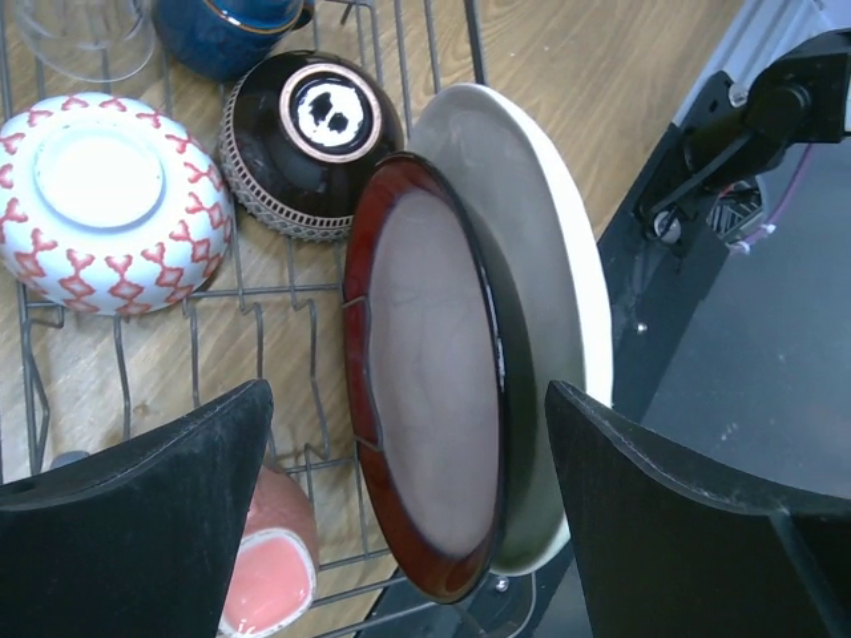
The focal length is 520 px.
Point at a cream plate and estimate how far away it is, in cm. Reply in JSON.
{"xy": [503, 165], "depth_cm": 18.0}
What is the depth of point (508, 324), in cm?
16.9
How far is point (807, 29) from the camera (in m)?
0.588
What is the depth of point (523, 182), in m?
0.170
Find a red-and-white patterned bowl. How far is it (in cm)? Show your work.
Position in the image: (116, 206)
Edge pixels: (117, 97), (117, 313)
Size in the image = 313 - 97 = 216 px
Real size: about 10.6 cm
Distance from the camera = focal length * real size / size in the image = 520 * 10.6 / 216 = 25.5 cm
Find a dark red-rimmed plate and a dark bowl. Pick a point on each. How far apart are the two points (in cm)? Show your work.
Dark red-rimmed plate: at (439, 359), depth: about 24.3 cm
Dark bowl: at (309, 126), depth: about 26.6 cm
Gap in the image plane: about 13.5 cm
Depth gap = 26.6 - 24.3 = 2.3 cm
Distance = sqrt(gap in the image plane^2 + depth gap^2) = sqrt(13.5^2 + 2.3^2) = 13.7 cm
